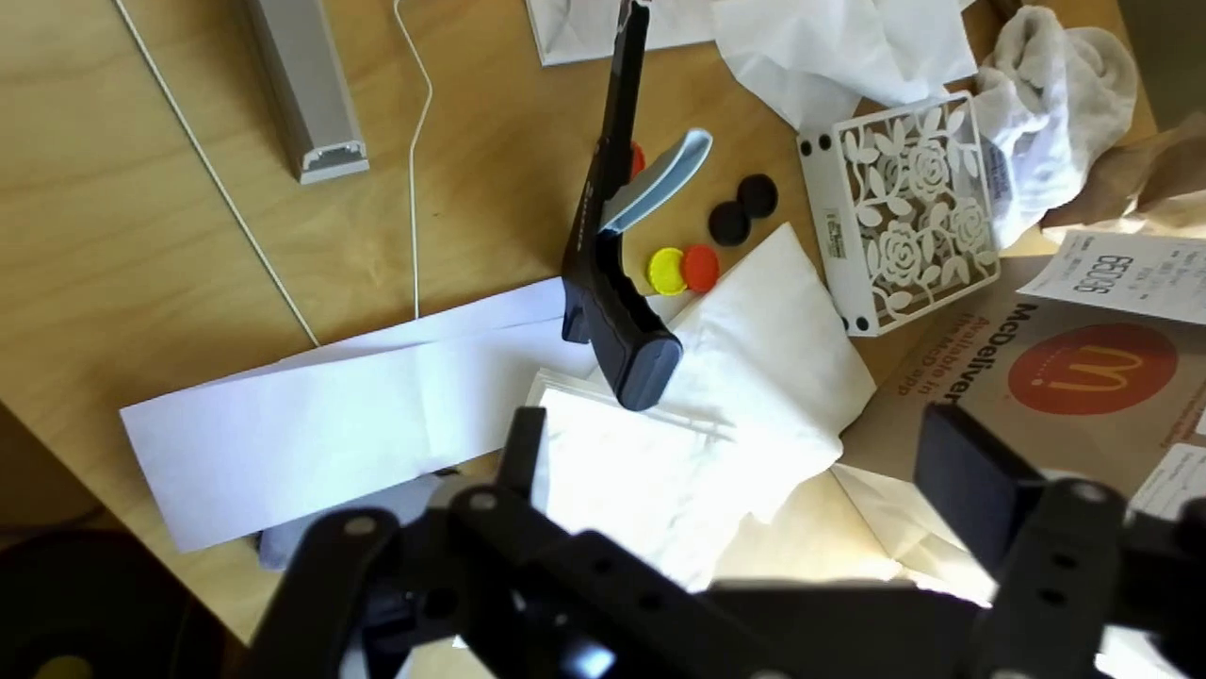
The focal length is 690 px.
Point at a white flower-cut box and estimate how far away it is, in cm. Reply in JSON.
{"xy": [893, 163], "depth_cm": 50.4}
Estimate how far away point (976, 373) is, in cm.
51.5
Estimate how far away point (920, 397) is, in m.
0.528
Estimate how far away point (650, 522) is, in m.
0.452
